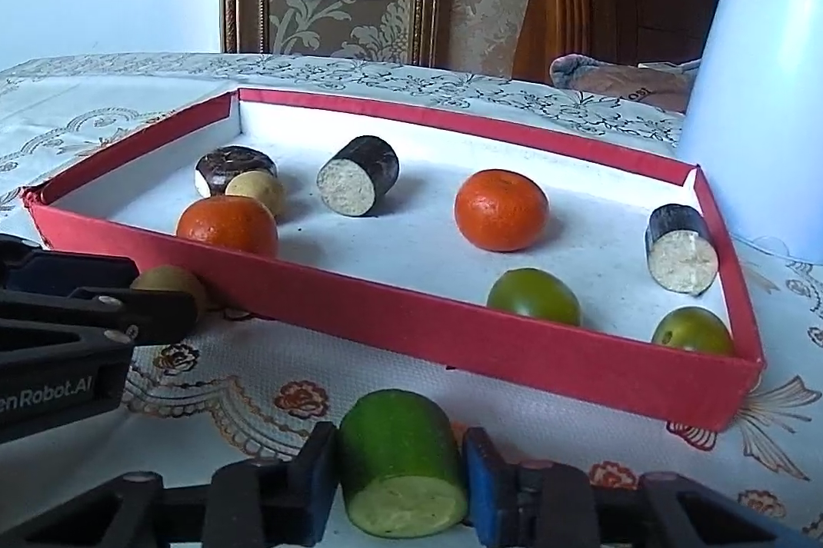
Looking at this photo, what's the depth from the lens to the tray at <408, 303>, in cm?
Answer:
About 19.0 cm.
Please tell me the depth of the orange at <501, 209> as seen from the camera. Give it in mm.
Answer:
About 256 mm.
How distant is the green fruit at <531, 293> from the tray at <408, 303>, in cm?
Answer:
About 4.3 cm.
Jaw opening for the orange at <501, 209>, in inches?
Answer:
About 1.7 in.
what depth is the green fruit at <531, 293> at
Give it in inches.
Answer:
About 7.6 in.
